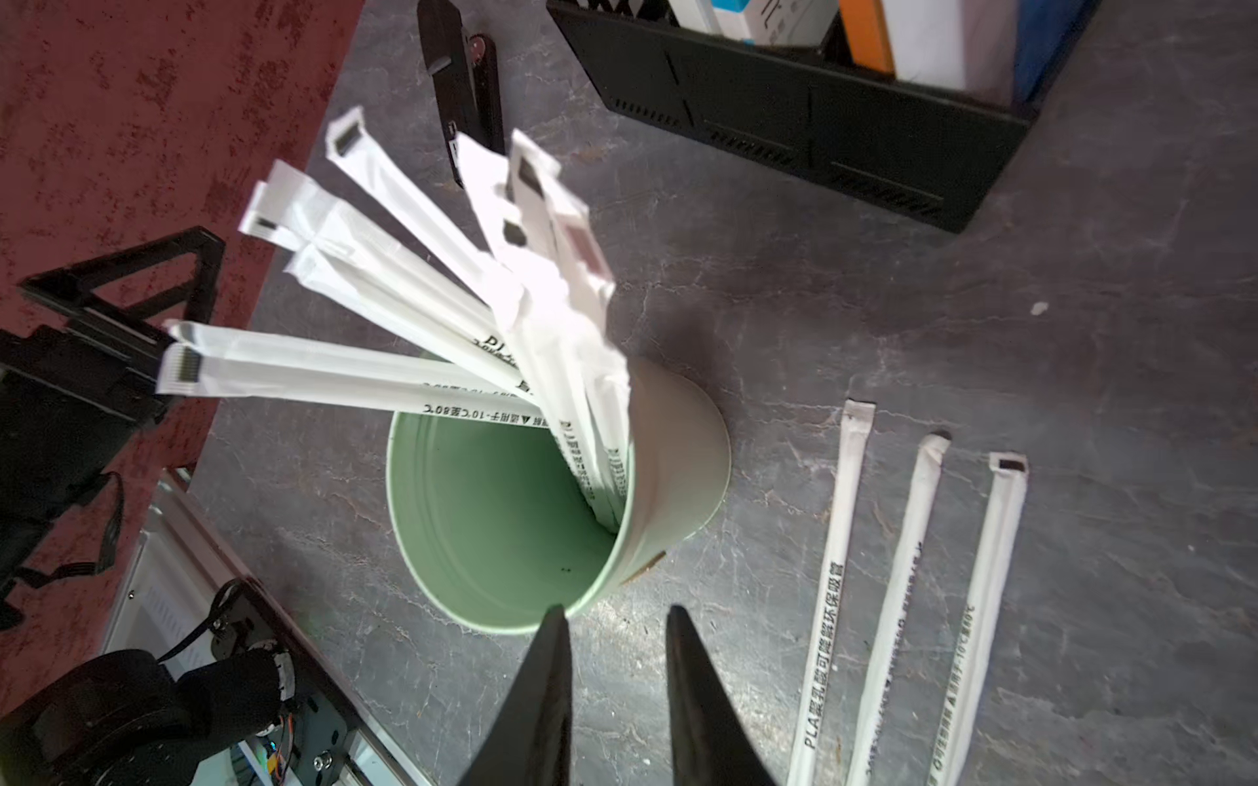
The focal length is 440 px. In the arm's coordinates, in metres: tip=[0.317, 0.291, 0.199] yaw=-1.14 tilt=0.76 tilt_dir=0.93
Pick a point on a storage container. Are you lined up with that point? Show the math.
Storage container: pixel (476, 517)
Where the gripper would land if lowered vertically: (753, 536)
Gap right in the picture ≈ -0.101 m
Gap up in the picture ≈ 0.015 m
Picture right, in the arm's axes = (cos(yaw), sin(yaw)) = (cos(-1.14), sin(-1.14)) = (0.418, -0.909)
Picture up, in the arm's axes = (-sin(yaw), cos(yaw)) = (0.909, 0.418)
Move = gap right × picture right + gap up × picture up = -0.101 × (0.418, -0.909) + 0.015 × (0.909, 0.418) = (-0.029, 0.098) m
Goal = tip + move = (0.317, 0.291) + (-0.029, 0.098) = (0.288, 0.389) m
Length of the move = √((-0.029)² + 0.098²) = 0.102 m
Lined up (within 0.02 m)? 0.102 ≥ 0.02, so no
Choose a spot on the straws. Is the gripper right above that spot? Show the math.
Straws: pixel (306, 370)
Where the gripper would land if lowered vertically: (753, 536)
Gap right in the picture ≈ -0.109 m
Gap up in the picture ≈ 0.064 m
Picture right, in the arm's axes = (cos(yaw), sin(yaw)) = (cos(-1.14), sin(-1.14)) = (0.418, -0.909)
Picture up, in the arm's axes = (-sin(yaw), cos(yaw)) = (0.909, 0.418)
Move = gap right × picture right + gap up × picture up = -0.109 × (0.418, -0.909) + 0.064 × (0.909, 0.418) = (0.013, 0.126) m
Goal = tip + move = (0.317, 0.291) + (0.013, 0.126) = (0.330, 0.417) m
Length of the move = √(0.013² + 0.126²) = 0.127 m
Lined up (within 0.02 m)? 0.127 ≥ 0.02, so no
